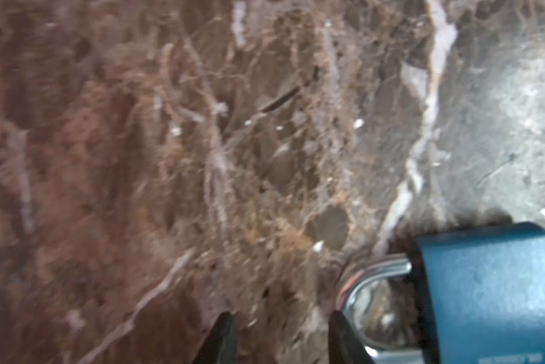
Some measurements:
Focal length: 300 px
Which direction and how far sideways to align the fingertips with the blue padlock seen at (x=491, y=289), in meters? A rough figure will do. 0.07m to the right
